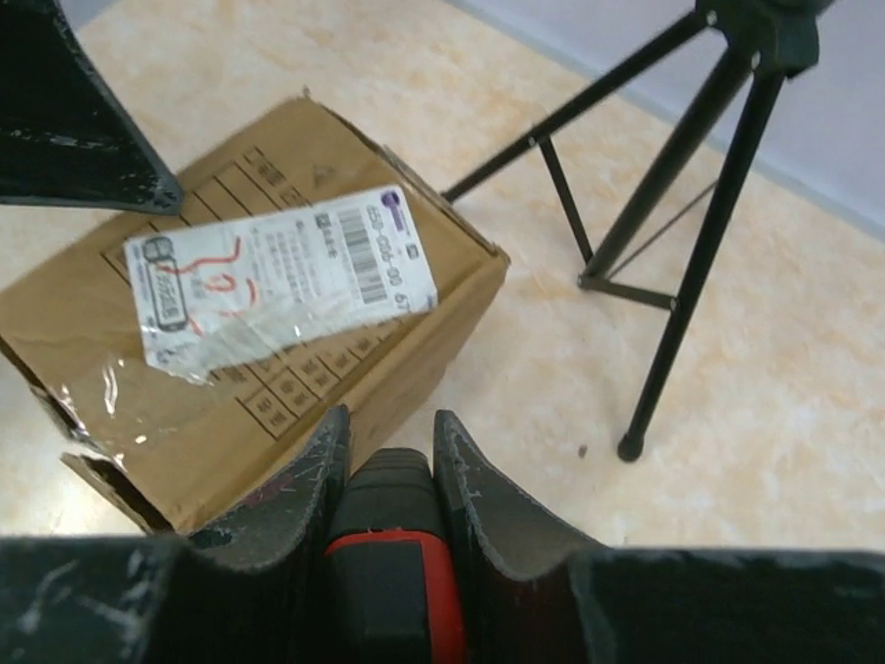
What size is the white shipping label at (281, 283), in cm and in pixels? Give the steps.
Actual size ~ 12.8 cm
Endpoints: (139, 313), (424, 255)
Size in pixels = sqrt((424 - 139)**2 + (313 - 255)**2) = 291 px
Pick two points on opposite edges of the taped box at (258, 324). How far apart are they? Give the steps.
Actual size ~ 18.9 cm
Endpoints: (83, 442), (443, 201)
Size in pixels = sqrt((443 - 83)**2 + (442 - 201)**2) = 433 px
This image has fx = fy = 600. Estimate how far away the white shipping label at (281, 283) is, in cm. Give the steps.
Distance from the camera = focal length * actual size / size in pixels = 600 * 12.8 / 291 = 26.4 cm
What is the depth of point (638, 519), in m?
0.471
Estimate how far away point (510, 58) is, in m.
0.649
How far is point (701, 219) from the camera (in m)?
0.583
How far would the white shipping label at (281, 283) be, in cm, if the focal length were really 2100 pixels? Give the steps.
Distance from the camera = focal length * actual size / size in pixels = 2100 * 12.8 / 291 = 92.4 cm
